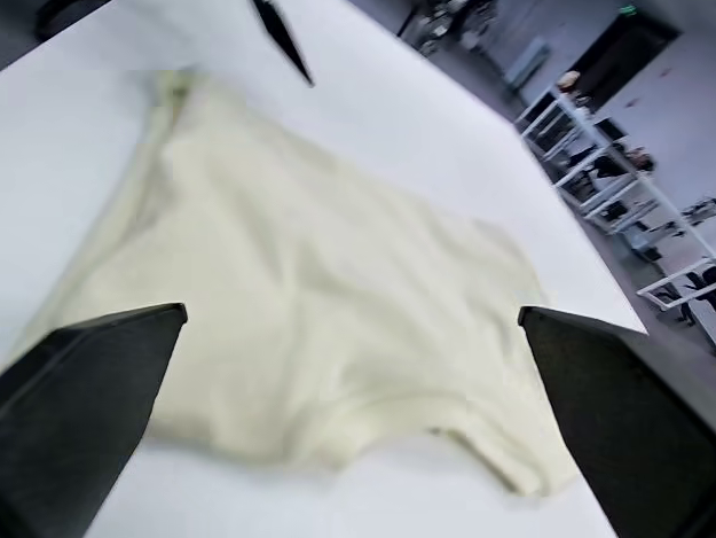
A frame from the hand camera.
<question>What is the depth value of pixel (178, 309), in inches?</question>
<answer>Maybe 4.0 in.</answer>
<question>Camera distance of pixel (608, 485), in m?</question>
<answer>About 0.066 m from the camera.</answer>
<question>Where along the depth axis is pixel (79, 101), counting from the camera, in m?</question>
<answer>It's 0.225 m away.</answer>
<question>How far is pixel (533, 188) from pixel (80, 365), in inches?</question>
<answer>Looks like 30.4 in.</answer>
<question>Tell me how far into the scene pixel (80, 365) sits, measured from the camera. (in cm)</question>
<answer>Its depth is about 5.9 cm.</answer>
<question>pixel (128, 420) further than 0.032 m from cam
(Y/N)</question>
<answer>Y.</answer>
